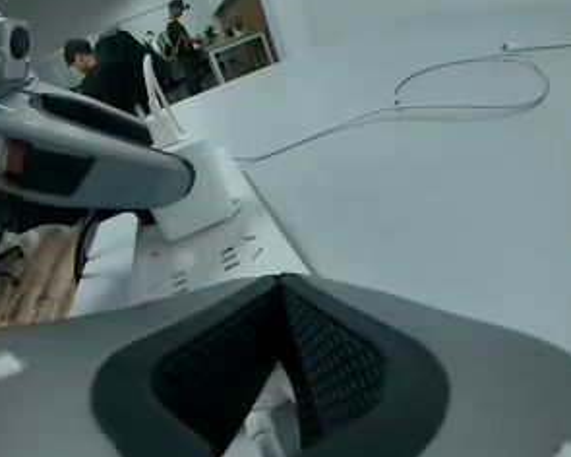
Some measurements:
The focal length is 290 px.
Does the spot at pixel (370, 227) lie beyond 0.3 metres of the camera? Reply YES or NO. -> NO
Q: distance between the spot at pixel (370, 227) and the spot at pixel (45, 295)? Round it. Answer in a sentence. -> The segment joining the spot at pixel (370, 227) and the spot at pixel (45, 295) has a length of 1.80 metres.
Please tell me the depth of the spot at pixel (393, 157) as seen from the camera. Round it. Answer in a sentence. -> From the viewpoint of this photo, the spot at pixel (393, 157) is 0.22 metres away.
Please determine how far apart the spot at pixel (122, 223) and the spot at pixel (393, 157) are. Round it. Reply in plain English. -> Straight-line distance, the spot at pixel (122, 223) to the spot at pixel (393, 157): 0.26 metres.
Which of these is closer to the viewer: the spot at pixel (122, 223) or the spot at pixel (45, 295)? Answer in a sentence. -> Of the spot at pixel (122, 223) and the spot at pixel (45, 295), the camera is closer to the spot at pixel (122, 223).
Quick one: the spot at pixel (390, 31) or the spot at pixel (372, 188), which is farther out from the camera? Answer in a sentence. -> Of the two, the spot at pixel (372, 188) and the spot at pixel (390, 31), the farther is the spot at pixel (390, 31).
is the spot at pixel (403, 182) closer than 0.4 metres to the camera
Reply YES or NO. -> YES
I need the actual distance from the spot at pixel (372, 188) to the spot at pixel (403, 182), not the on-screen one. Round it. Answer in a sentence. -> The direct distance between the spot at pixel (372, 188) and the spot at pixel (403, 182) works out to 0.02 metres.
